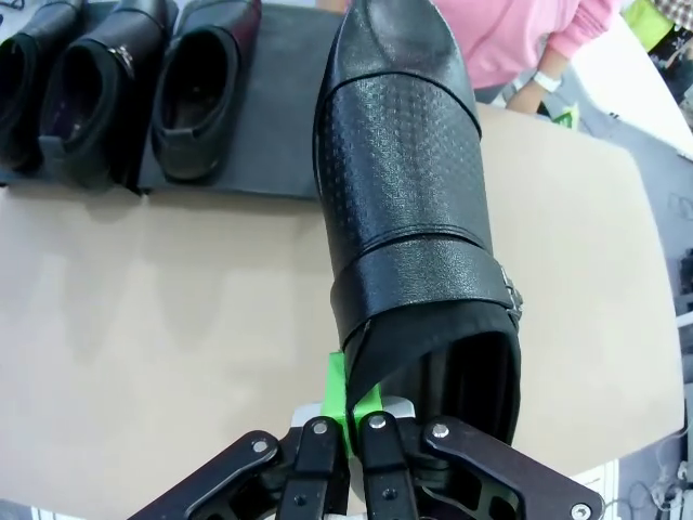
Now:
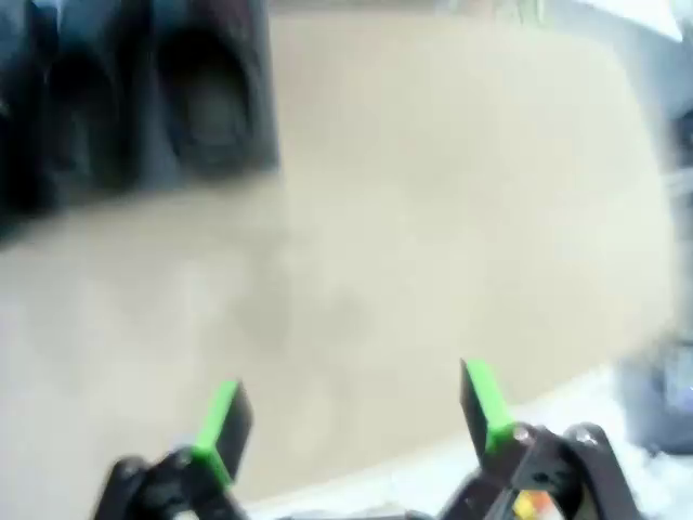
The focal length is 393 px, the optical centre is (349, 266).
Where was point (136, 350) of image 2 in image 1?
[159, 339]
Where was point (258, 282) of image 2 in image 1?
[291, 308]
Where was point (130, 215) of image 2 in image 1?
[192, 220]
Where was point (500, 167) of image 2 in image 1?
[526, 259]
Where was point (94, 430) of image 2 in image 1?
[88, 403]
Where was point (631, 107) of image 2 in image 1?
[652, 227]
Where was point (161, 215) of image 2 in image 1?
[220, 228]
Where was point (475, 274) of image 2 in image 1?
hidden
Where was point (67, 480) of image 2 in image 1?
[39, 445]
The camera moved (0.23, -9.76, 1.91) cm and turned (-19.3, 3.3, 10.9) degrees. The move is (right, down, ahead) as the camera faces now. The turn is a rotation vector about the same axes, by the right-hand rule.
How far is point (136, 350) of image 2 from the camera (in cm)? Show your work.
Same point in image 1: (159, 339)
Lens distortion: too large to triangulate
Depth by eye ≈ 35.6 cm
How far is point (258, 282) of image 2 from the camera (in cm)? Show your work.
Same point in image 1: (291, 308)
Lens distortion: small
Corrected for the turn = (291, 308) rotated by (19.3, -3.3, -10.9) degrees = (263, 187)
Parallax in y = 187 − 282 = -95 px
Pixels from centre = 187 − 266 = -79 px
Depth = (focal length × move down − pixels from centre × move ahead) ÷ parallax = (393 × (-9.76) − (-79) × 1.91) ÷ (-95) = (-3835.68 − (-150.89)) ÷ (-95) = -3684.79 ÷ (-95) = 38.8 cm
